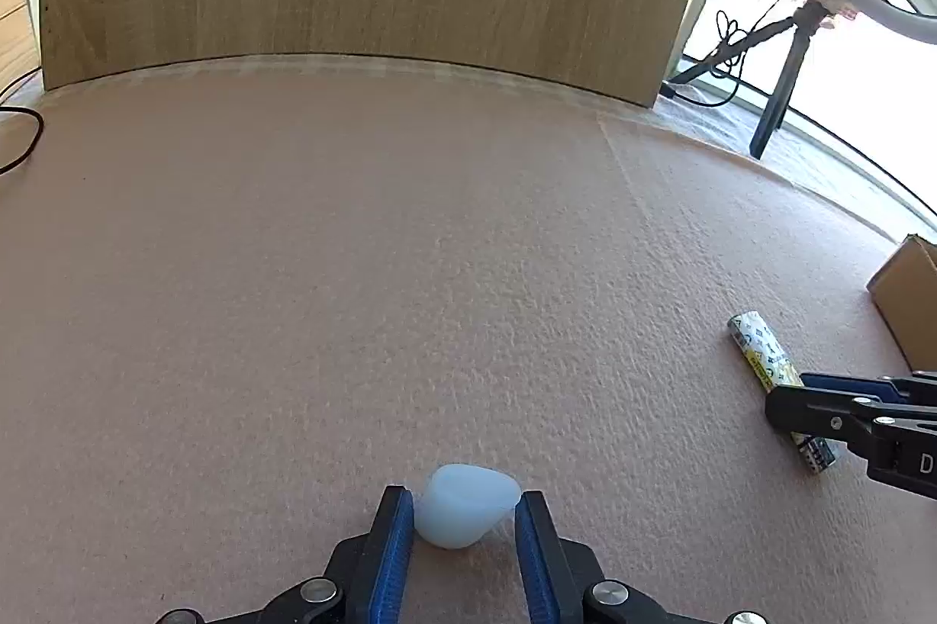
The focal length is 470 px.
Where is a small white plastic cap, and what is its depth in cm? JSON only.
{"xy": [467, 499], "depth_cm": 10.5}
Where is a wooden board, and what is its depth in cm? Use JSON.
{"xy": [594, 3], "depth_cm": 26.4}
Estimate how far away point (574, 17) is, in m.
0.27
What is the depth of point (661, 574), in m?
0.13
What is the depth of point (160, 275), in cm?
15.5
